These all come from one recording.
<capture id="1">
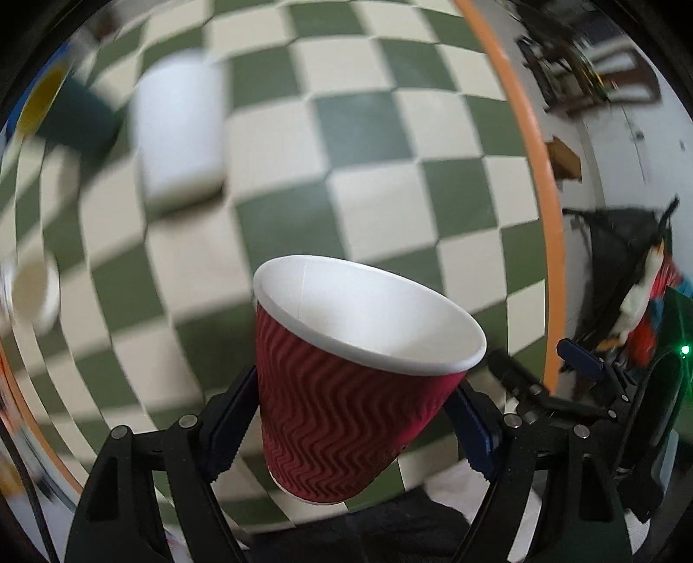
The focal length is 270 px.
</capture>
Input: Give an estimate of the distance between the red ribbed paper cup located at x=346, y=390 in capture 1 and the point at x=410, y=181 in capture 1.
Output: 16.9 centimetres
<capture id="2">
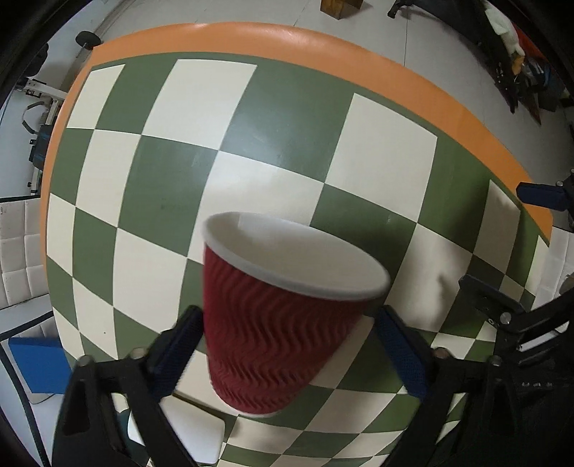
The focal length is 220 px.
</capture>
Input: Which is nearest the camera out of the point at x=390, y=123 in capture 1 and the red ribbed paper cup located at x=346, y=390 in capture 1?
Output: the red ribbed paper cup located at x=346, y=390 in capture 1
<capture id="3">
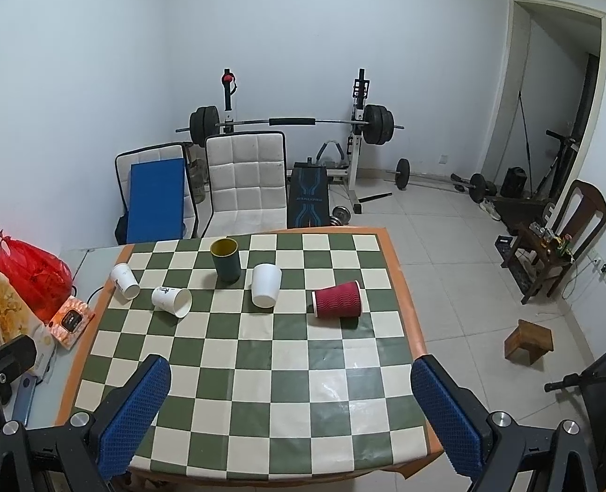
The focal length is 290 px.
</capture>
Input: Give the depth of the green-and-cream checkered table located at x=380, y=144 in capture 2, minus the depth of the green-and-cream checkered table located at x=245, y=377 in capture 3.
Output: -42.1 centimetres
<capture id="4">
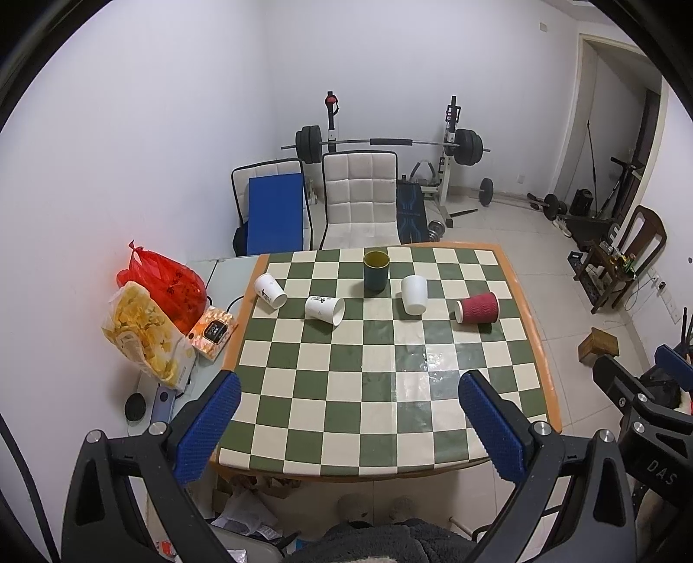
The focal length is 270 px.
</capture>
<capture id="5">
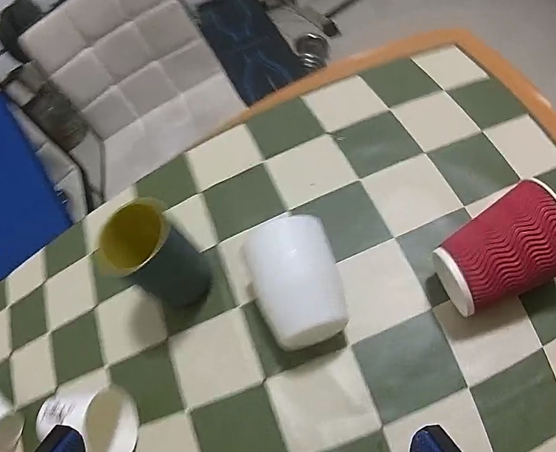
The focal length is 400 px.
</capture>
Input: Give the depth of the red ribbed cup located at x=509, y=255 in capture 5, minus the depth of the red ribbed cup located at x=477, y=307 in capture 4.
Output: -36.5 centimetres
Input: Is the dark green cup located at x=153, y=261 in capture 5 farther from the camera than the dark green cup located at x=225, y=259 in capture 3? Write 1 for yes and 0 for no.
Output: 0
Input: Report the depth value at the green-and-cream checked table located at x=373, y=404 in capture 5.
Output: 29.0 centimetres
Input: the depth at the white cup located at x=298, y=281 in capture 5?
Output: 29.3 centimetres
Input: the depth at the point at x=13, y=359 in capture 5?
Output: 40.6 centimetres
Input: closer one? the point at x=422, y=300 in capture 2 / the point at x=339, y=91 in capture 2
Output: the point at x=339, y=91 in capture 2
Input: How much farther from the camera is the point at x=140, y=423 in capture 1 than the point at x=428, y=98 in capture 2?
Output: 5.1 centimetres
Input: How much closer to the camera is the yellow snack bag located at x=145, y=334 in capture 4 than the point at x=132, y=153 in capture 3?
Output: 78.1 centimetres
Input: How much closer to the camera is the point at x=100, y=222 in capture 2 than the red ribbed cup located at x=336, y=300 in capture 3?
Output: 49.5 centimetres
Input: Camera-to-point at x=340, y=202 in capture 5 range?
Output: 39.1 centimetres
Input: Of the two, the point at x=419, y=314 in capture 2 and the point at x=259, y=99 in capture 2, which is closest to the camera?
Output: the point at x=259, y=99 in capture 2
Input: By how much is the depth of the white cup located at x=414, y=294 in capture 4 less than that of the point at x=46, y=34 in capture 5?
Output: 12.5 centimetres
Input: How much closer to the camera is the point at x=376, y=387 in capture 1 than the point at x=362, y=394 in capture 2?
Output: 9.6 centimetres
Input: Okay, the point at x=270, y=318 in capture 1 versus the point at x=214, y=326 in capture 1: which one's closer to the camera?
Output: the point at x=270, y=318 in capture 1
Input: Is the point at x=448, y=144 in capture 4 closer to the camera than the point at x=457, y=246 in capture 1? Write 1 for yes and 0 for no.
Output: 0
